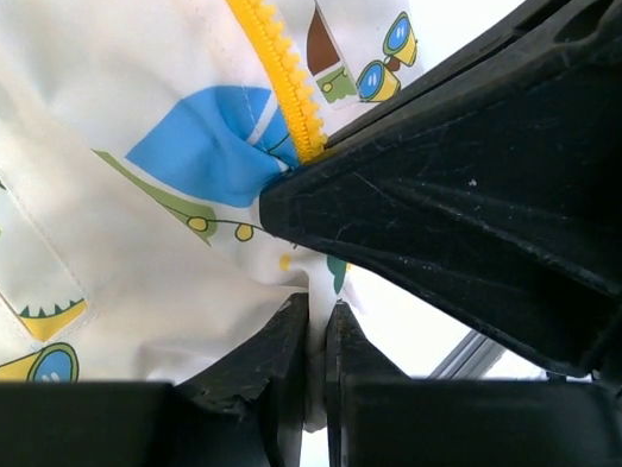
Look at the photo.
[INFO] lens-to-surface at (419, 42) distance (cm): 26.0
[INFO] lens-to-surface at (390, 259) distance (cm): 10.6
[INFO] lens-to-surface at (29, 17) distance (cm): 14.0
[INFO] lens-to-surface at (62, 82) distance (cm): 14.6
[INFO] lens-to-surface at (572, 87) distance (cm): 7.0
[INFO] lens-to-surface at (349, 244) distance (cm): 10.8
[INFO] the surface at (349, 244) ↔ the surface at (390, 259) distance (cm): 1.0
